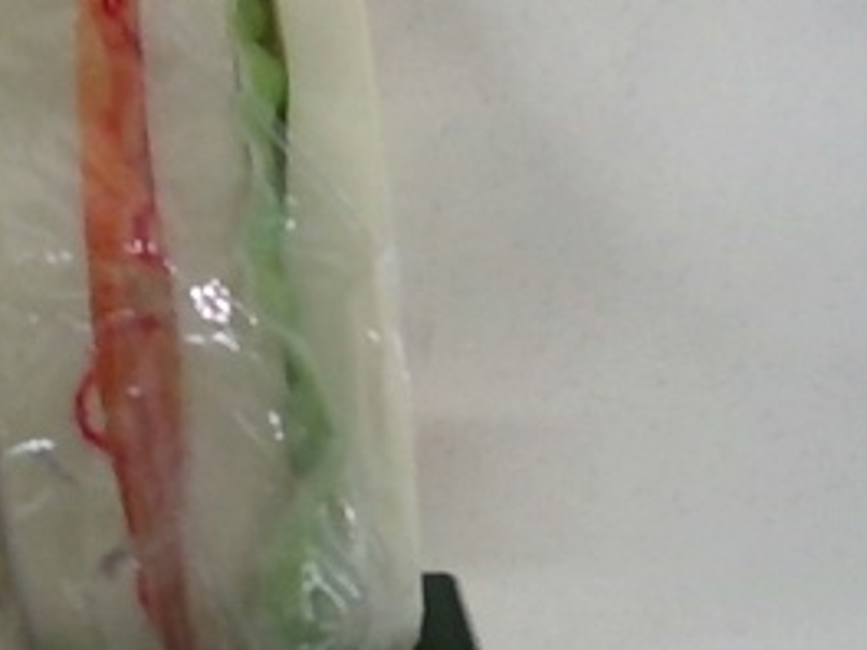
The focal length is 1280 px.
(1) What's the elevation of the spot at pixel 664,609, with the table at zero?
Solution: Its height is 0 mm.
